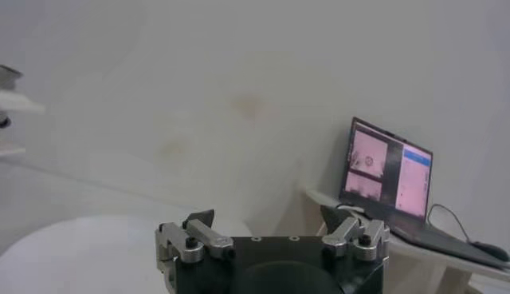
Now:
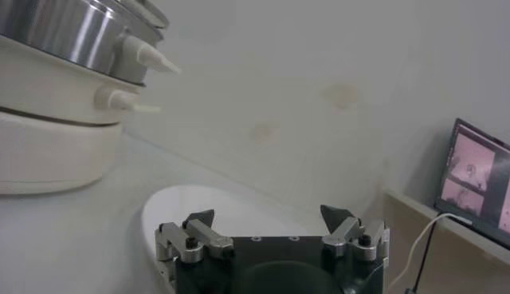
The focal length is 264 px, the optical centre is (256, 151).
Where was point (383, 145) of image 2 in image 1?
[294, 147]
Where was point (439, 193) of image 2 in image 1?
[343, 186]
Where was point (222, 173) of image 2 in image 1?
[138, 193]
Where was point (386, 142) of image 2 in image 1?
[296, 144]
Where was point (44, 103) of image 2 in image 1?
out of view
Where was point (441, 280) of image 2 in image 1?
hidden
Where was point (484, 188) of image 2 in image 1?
[381, 176]
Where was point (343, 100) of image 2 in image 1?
[251, 109]
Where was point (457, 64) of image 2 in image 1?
[348, 68]
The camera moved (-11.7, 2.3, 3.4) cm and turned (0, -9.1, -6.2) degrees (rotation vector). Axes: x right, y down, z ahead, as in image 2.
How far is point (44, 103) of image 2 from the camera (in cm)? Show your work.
Same point in image 1: out of view, so can't triangulate
Depth ~ 24.4 cm
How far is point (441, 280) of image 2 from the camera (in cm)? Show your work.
Same point in image 1: hidden, so can't triangulate
Depth ~ 49.7 cm
